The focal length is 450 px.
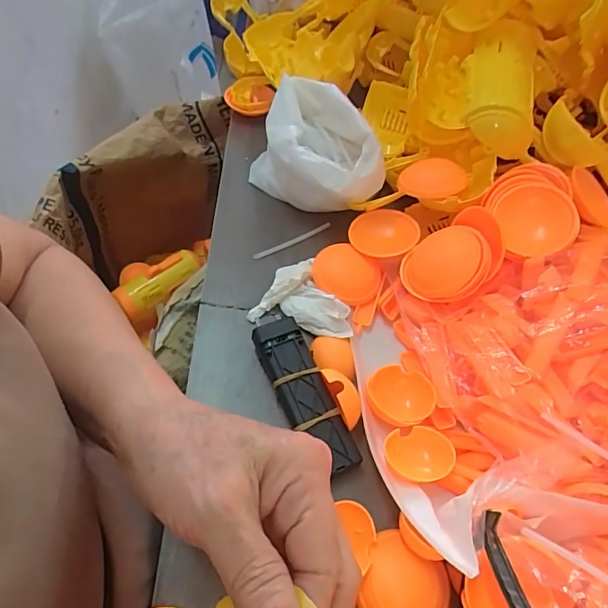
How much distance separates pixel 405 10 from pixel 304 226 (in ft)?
0.862

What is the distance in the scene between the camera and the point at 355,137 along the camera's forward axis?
1.249 feet

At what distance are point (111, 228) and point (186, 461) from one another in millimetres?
659

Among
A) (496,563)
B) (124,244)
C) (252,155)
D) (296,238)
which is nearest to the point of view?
(496,563)

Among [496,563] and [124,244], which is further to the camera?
[124,244]

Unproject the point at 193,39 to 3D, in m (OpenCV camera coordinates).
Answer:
(-0.304, -0.726, 1.248)

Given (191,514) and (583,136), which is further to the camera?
(583,136)

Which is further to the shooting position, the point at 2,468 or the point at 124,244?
the point at 124,244

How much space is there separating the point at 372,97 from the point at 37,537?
41.5cm

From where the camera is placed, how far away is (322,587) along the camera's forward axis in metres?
0.158

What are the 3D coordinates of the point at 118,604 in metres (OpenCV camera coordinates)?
(-0.096, 0.156, 0.236)

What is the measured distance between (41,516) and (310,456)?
0.329 feet

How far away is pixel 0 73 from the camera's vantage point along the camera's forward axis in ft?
2.833

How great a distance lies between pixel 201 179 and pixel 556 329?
61.8 centimetres

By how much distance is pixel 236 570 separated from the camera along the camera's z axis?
0.152 meters

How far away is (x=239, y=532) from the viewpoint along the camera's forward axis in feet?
0.503

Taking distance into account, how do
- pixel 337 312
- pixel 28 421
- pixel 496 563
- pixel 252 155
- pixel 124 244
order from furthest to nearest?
1. pixel 124 244
2. pixel 252 155
3. pixel 337 312
4. pixel 496 563
5. pixel 28 421

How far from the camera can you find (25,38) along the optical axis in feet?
2.732

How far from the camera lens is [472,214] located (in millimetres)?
328

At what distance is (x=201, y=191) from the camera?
781 mm

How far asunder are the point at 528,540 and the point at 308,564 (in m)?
0.139

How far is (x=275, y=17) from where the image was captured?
497 millimetres

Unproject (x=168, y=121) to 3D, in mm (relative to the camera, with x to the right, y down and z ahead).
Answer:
(-211, -283, 704)
